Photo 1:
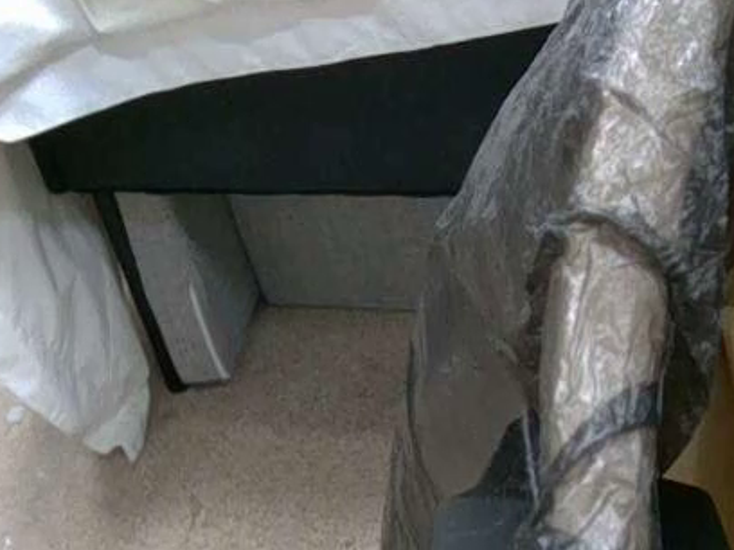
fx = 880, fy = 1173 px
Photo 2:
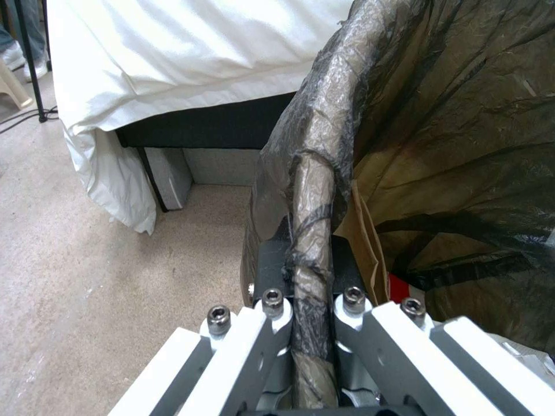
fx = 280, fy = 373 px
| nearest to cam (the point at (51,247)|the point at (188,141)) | the point at (188,141) |
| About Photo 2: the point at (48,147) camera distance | 112.8 centimetres |
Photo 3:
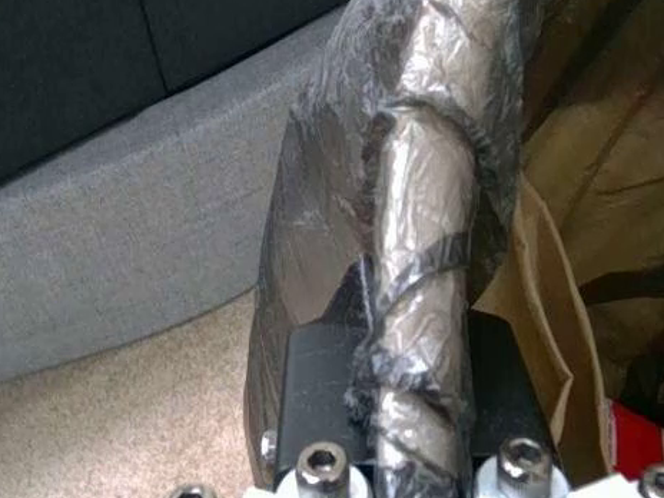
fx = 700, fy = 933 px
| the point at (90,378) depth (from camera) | 70.9 centimetres |
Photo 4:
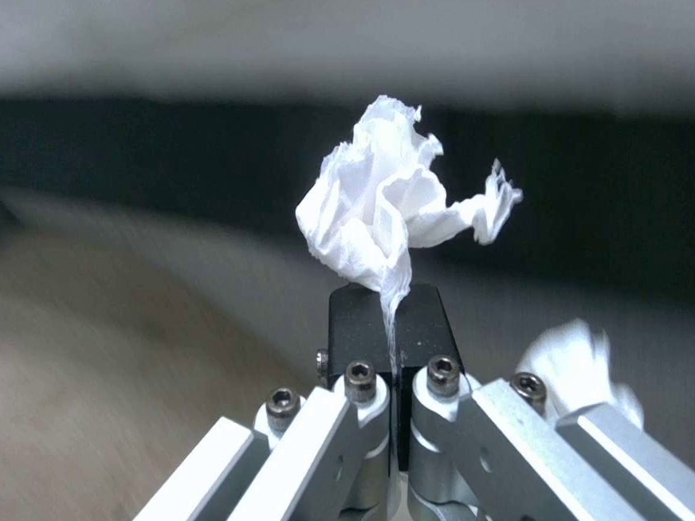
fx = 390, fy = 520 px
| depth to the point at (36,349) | 62.1 centimetres |
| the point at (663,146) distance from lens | 20.8 centimetres |
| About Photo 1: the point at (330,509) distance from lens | 73.5 centimetres |
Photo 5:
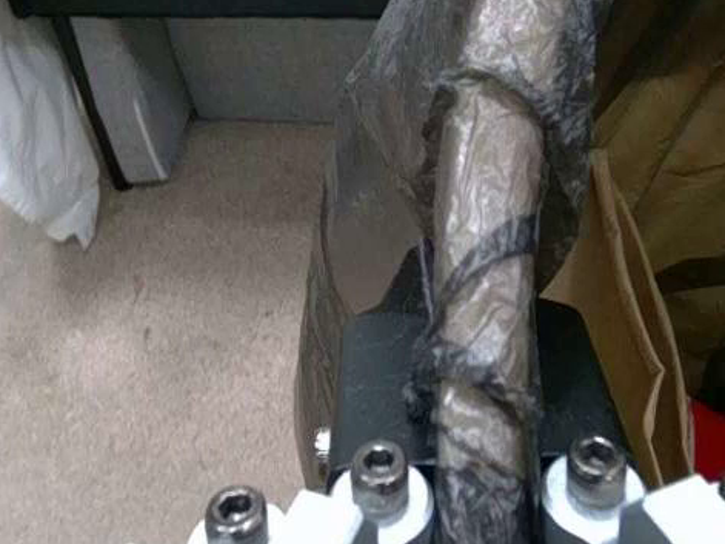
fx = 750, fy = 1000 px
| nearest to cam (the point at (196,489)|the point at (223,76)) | the point at (196,489) |
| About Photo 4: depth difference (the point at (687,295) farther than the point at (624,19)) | 7.8 centimetres |
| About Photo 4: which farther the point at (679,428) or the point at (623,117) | the point at (679,428) |
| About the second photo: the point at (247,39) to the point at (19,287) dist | 77.5 centimetres |
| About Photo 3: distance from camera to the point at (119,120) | 63.1 centimetres |
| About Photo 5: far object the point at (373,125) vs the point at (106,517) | the point at (106,517) |
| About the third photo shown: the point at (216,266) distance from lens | 71.4 centimetres |
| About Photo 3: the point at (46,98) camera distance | 59.0 centimetres |
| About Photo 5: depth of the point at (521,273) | 10.7 centimetres |
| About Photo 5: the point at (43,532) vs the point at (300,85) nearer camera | the point at (43,532) |
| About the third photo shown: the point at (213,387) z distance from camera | 68.6 centimetres |
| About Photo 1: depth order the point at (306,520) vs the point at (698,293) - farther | the point at (306,520) |
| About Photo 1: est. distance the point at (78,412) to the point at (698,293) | 72.6 centimetres |
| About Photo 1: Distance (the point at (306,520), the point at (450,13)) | 35.4 centimetres |
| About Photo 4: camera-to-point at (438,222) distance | 13.6 centimetres |
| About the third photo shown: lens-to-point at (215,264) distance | 71.2 centimetres |
